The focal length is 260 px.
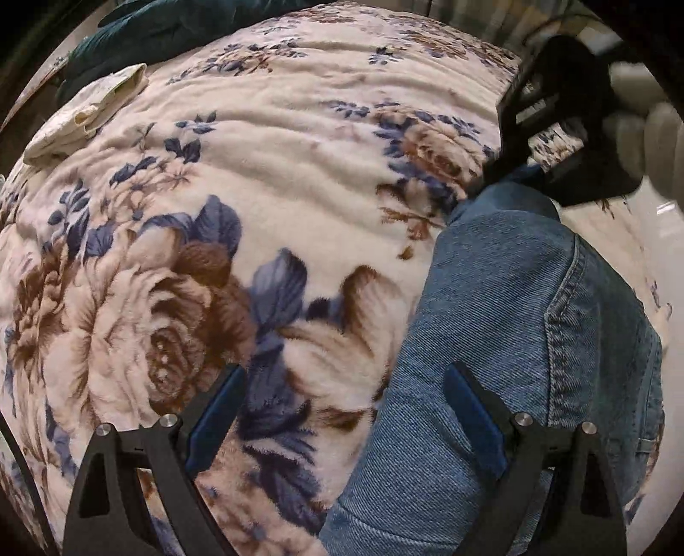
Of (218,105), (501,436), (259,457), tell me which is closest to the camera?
(501,436)

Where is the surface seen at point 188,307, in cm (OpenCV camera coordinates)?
(-12.2, 1.2, 17.9)

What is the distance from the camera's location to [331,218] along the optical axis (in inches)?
7.69

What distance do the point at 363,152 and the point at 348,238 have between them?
0.087 meters

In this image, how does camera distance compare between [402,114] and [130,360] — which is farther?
[402,114]

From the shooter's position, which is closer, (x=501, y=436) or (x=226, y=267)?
(x=501, y=436)

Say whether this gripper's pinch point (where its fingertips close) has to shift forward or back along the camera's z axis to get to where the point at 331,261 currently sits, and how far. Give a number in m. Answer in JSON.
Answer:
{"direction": "forward", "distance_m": 0.061}

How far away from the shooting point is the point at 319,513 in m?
0.147

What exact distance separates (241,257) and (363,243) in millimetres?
94

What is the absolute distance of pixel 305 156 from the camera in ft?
0.653

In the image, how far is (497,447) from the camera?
0.063m

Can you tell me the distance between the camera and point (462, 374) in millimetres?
98

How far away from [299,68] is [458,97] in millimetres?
243

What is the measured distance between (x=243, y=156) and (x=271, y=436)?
229mm

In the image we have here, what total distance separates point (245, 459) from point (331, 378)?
9.2cm

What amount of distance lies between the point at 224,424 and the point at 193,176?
21.8 centimetres

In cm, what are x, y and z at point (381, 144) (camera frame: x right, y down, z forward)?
(3.4, -14.0, 22.0)

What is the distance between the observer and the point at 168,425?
6.3cm

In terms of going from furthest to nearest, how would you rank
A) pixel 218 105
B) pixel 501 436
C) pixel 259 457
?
pixel 218 105, pixel 259 457, pixel 501 436

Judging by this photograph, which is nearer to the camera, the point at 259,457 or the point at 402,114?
the point at 259,457

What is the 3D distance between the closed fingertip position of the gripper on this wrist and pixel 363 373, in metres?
0.056

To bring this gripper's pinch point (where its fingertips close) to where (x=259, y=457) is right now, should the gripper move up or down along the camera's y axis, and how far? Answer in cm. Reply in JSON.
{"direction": "down", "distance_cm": 8.6}

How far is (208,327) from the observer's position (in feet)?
0.587

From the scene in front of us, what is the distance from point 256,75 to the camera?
25.7 centimetres

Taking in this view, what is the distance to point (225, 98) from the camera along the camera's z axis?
0.228m

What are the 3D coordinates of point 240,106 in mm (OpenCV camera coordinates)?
(-117, -207, 222)

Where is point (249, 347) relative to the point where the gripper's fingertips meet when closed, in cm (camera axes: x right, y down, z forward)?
(-6.9, 0.6, 4.9)
